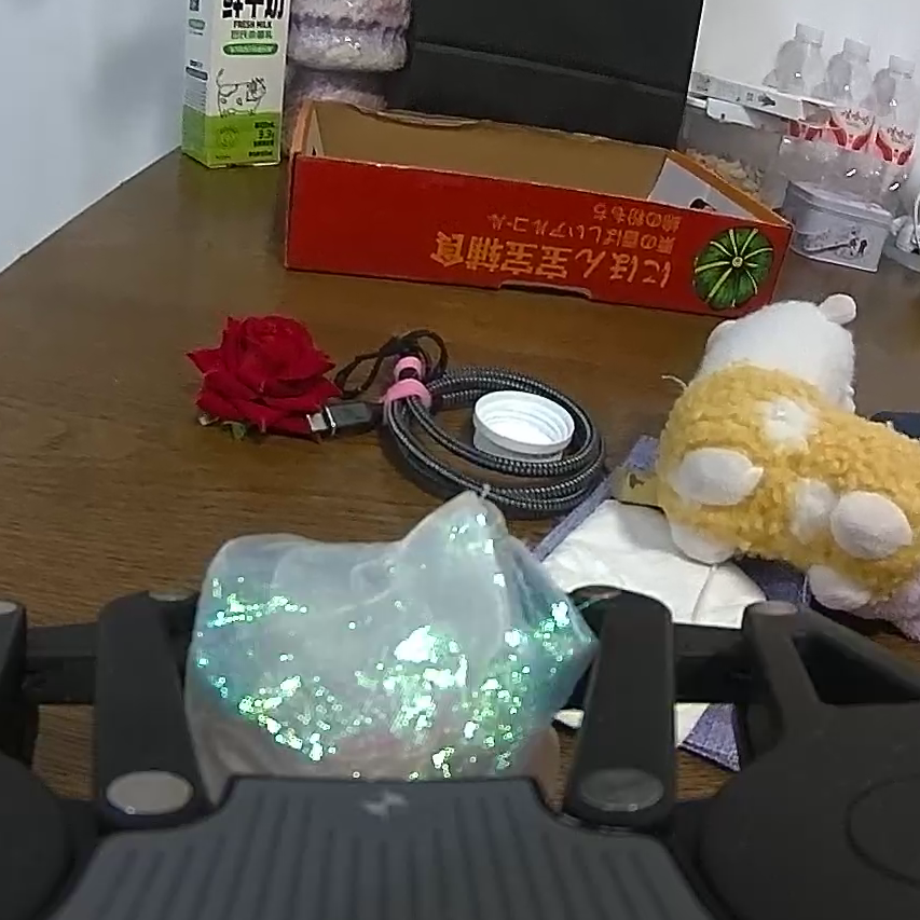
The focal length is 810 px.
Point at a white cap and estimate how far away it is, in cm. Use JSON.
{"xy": [517, 421], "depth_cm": 31.9}
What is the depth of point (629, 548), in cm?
25.3
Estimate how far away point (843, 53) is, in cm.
72.2
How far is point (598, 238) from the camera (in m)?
0.48
